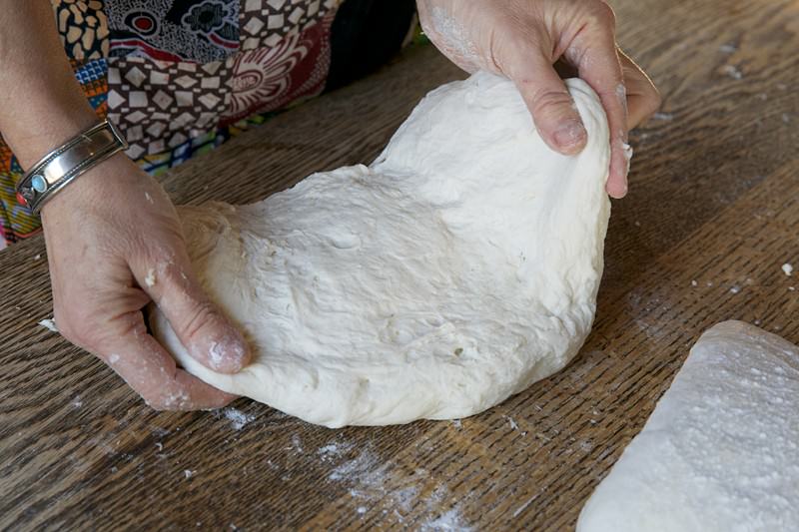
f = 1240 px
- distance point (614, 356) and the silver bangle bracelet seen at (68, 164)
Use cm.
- Looks like 32.2 cm.
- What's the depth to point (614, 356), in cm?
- I'd say 71.7 cm.
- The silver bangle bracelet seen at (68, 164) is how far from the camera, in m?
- 0.638 m or so.
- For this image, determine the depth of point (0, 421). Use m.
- It's 0.677 m away.
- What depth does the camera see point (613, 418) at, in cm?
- Roughly 67.9 cm from the viewpoint.
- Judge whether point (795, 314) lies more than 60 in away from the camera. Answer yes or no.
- No
